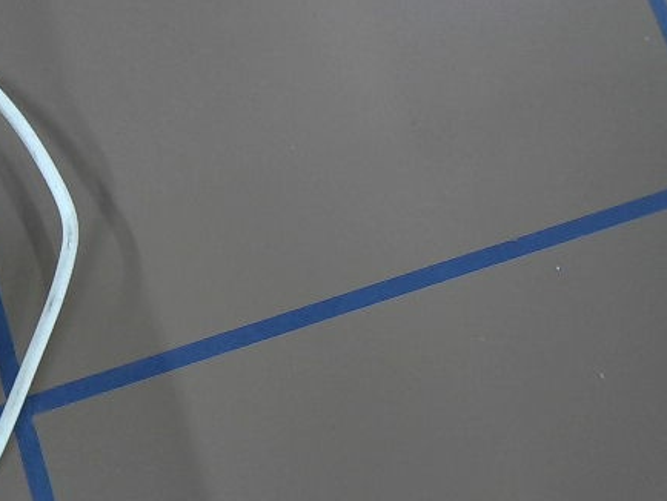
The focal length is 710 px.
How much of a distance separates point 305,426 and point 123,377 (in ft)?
0.31

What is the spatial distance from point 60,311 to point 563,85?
30.0 cm

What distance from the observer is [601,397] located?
1.275 feet

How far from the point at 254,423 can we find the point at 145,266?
98 millimetres

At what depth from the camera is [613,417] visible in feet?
1.27

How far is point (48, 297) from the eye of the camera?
1.107 feet

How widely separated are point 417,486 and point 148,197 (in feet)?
0.67

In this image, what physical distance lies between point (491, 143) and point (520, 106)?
0.03 meters

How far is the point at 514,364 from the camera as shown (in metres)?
0.39

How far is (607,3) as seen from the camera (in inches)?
16.40

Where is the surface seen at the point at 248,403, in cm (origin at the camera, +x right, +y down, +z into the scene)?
(-4.3, 7.8, 36.4)

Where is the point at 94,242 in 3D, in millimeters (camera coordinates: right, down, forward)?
(-124, -4, 363)

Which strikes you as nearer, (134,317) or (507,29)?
(134,317)

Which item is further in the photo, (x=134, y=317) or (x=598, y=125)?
(x=598, y=125)

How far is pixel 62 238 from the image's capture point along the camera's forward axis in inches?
14.20

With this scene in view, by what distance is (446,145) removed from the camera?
0.39 m

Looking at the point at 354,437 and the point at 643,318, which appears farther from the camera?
the point at 643,318

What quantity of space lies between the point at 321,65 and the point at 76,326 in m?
0.19

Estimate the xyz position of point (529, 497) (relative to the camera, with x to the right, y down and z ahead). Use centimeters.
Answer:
(10.0, 12.7, 37.7)

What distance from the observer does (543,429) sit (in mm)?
382

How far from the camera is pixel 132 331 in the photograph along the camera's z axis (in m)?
0.36
